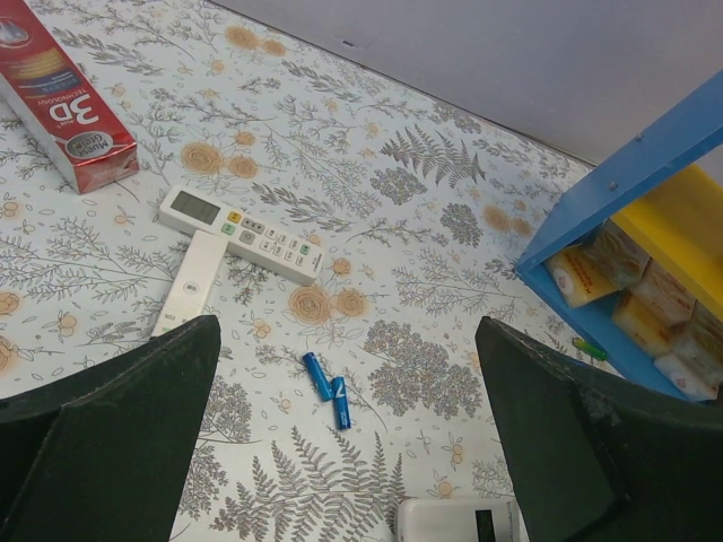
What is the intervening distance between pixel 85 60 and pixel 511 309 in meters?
0.52

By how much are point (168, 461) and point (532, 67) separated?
667mm

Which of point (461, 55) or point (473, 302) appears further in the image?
point (461, 55)

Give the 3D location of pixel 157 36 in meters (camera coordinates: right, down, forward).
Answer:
(-0.216, -0.264, 0.486)

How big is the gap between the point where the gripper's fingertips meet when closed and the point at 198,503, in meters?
0.23

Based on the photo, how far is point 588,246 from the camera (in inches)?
20.78

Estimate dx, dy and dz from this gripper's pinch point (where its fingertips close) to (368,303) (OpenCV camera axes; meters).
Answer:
(0.017, 0.009, 0.283)

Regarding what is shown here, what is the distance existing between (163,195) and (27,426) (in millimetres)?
373

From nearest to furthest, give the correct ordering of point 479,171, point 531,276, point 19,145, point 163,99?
point 19,145
point 163,99
point 531,276
point 479,171

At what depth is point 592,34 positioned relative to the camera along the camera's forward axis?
559 mm

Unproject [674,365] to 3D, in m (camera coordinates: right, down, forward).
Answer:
(0.379, 0.106, 0.514)

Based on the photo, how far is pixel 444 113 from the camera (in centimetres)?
62.3

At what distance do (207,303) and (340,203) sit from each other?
18.1 centimetres

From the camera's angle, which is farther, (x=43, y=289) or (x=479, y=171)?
(x=479, y=171)

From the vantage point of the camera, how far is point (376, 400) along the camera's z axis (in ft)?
1.28

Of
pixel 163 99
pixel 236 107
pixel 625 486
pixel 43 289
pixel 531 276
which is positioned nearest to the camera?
pixel 625 486

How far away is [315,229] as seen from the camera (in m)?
0.45

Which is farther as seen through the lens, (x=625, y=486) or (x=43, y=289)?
(x=43, y=289)

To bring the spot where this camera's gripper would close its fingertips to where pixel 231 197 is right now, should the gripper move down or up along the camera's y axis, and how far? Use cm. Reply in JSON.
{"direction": "up", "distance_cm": 9.3}

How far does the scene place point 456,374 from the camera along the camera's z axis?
43.3cm

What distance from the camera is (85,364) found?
0.32 meters

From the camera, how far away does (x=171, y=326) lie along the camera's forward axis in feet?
1.07

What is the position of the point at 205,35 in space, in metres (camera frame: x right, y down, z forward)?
(-0.173, -0.280, 0.514)

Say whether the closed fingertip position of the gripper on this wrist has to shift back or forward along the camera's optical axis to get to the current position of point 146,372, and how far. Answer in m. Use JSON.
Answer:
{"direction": "back", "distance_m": 0.052}

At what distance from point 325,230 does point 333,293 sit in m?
0.07

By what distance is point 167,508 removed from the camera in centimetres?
11.0

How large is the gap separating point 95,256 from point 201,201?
0.10 metres
